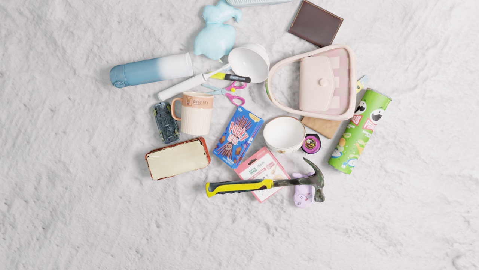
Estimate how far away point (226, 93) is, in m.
0.954
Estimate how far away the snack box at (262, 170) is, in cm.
97.5
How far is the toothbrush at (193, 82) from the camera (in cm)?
94.0
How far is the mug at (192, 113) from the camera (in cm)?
93.8
